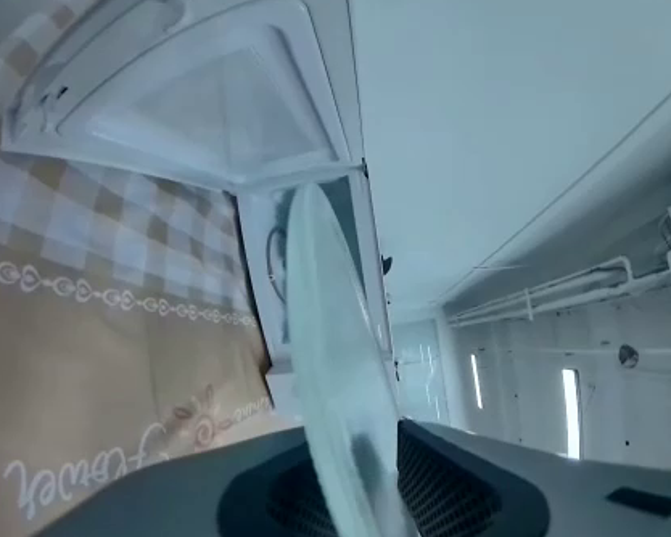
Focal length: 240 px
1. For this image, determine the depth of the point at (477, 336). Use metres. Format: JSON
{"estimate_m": 4.496}
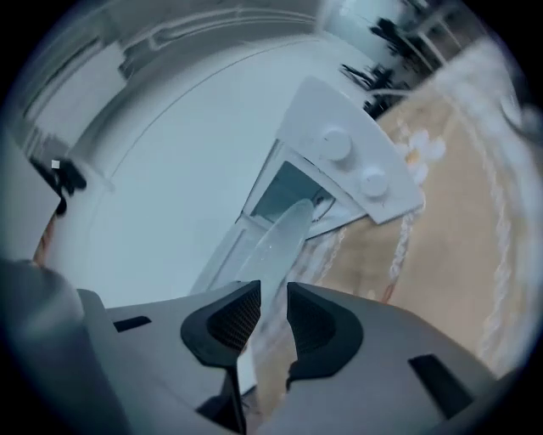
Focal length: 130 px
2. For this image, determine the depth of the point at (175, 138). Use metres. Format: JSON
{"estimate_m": 0.730}
